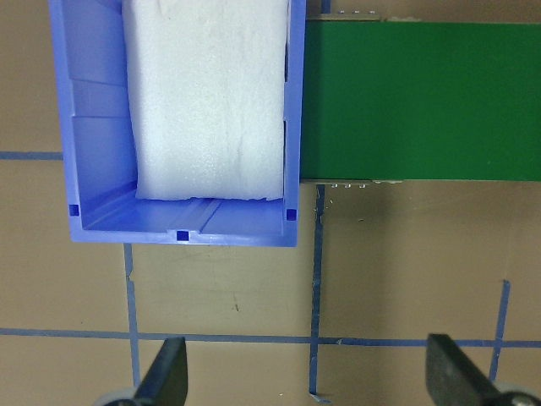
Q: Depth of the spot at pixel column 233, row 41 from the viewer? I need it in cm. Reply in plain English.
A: Roughly 40.8 cm from the viewpoint.
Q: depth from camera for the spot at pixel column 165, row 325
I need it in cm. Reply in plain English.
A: The camera is 51.8 cm from the spot at pixel column 165, row 325.
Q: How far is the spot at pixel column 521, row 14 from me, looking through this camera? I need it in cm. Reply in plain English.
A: 42.6 cm from the camera.
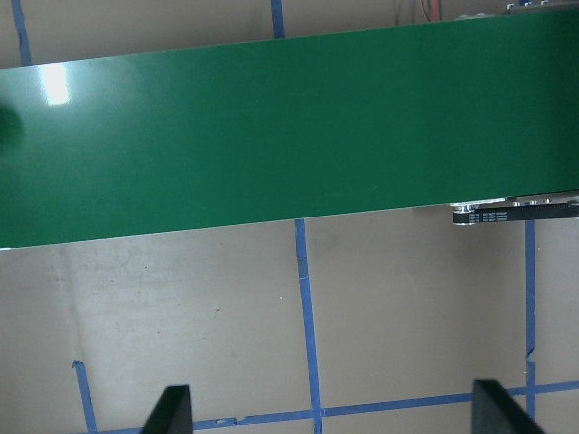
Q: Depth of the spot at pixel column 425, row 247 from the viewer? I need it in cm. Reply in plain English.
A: Roughly 47.8 cm from the viewpoint.
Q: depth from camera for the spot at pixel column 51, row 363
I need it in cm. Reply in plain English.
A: The camera is 49.1 cm from the spot at pixel column 51, row 363.
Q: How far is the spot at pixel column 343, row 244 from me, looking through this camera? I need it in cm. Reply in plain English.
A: 47.6 cm from the camera.
